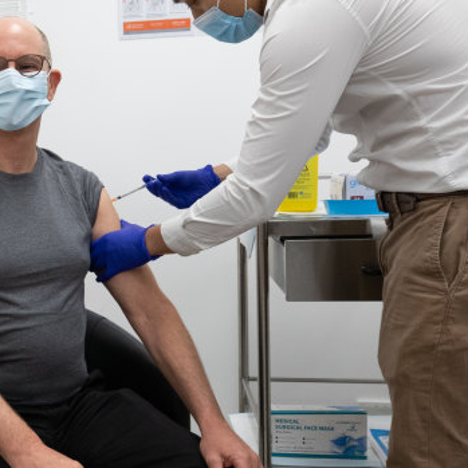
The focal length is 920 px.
- straight-line distance the blue latex glove at 183,185 to the blue plastic tray at 352,207: 0.33m
- nearest to cam (the blue latex glove at 183,185|the man's eyeglasses at 19,63): The man's eyeglasses
- the spot at pixel 66,180 camera depth: 1.58m
